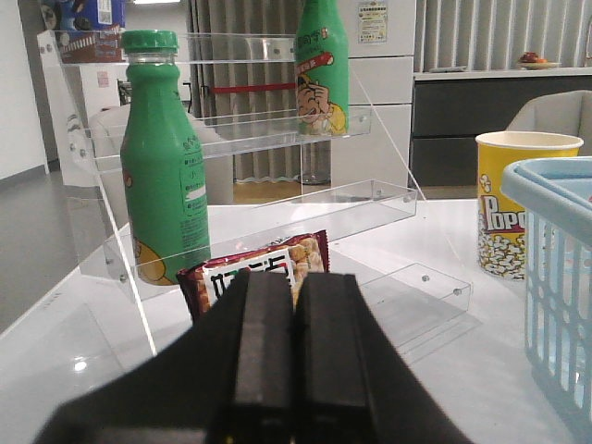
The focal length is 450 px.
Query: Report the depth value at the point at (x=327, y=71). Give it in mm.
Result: 529 mm
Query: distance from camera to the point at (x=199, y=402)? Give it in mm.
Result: 65 mm
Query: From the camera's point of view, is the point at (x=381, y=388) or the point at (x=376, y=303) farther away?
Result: The point at (x=376, y=303)
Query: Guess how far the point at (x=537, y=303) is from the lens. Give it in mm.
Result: 382 mm
